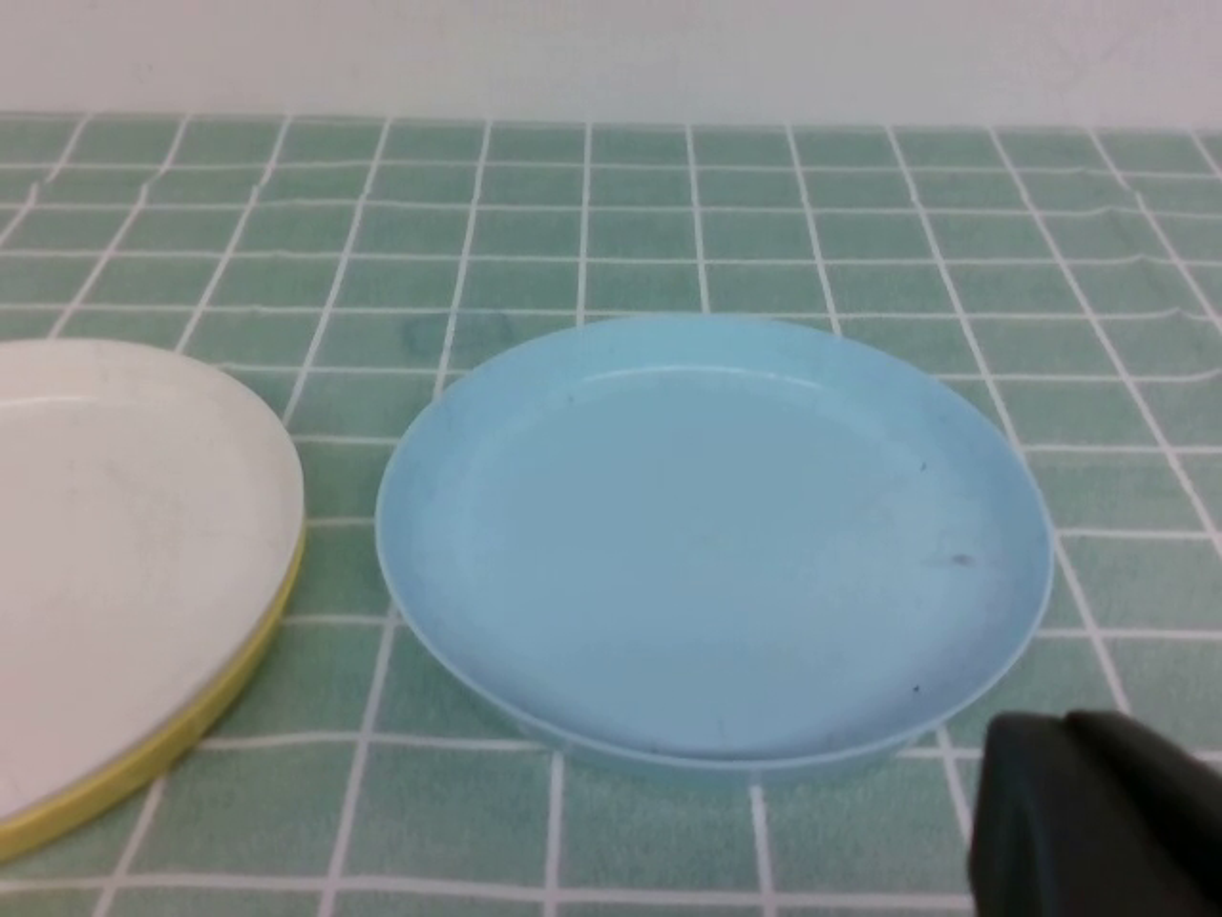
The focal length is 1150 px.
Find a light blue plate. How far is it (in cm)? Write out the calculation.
Location: (711, 537)
Opposite edges: (379, 498), (1049, 590)
Span in pixels = sqrt((1049 - 379)**2 + (590 - 498)**2) = 676 px
Real span ~ 18.6 cm
Depth = focal length * real span / span in pixels = 1150 * 18.6 / 676 = 31.6 cm
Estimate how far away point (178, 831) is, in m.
0.273
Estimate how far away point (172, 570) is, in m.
0.329
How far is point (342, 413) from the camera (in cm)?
38.6
